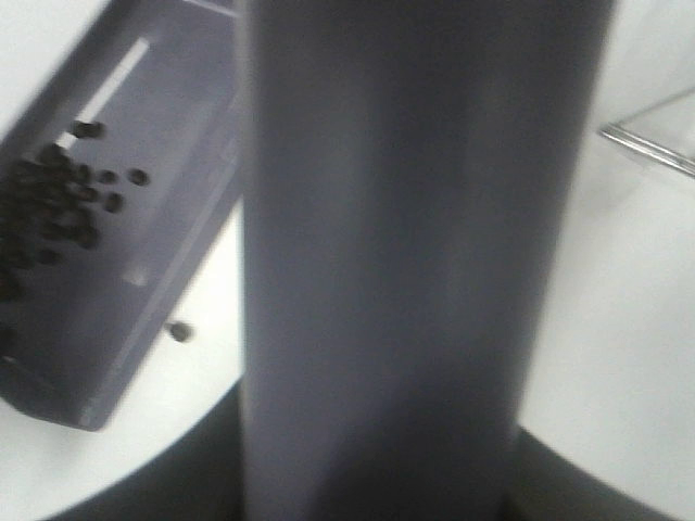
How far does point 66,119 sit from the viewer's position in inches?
10.30

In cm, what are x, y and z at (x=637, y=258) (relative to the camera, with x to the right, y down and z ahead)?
(12.9, 0.8, 24.5)

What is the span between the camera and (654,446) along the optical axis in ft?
0.81

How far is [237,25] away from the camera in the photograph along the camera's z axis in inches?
10.07

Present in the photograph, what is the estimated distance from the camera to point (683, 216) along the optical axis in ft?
0.80

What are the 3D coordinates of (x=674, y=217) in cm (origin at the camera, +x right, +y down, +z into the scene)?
(14.5, -1.1, 24.3)

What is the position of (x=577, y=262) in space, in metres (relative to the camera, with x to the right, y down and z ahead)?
(0.104, 0.009, 0.247)

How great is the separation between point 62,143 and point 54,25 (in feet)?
0.19

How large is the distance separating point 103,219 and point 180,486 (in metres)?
0.22

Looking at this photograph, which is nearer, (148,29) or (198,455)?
(198,455)

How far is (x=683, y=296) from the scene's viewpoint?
0.799ft

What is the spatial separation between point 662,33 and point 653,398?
0.16 metres

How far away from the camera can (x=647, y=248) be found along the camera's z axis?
0.801 ft

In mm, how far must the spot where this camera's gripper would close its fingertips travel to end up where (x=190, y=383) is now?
165

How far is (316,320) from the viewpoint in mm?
64

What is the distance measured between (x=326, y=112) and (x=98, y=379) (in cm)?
25.3

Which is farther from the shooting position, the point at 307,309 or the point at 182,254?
the point at 182,254

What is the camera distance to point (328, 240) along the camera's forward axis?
0.201 feet

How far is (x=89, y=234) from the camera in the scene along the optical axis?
10.39 inches

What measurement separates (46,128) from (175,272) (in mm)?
93

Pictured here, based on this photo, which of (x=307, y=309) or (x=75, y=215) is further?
(x=75, y=215)

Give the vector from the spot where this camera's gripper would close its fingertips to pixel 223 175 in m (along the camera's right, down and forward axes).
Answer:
(-0.059, -0.063, 0.137)

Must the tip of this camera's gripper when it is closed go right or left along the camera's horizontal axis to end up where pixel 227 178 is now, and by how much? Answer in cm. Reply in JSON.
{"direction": "left", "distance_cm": 5.7}

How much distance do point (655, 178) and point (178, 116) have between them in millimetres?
219

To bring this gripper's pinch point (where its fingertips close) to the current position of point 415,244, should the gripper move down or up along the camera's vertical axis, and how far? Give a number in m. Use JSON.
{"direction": "up", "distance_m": 0.031}
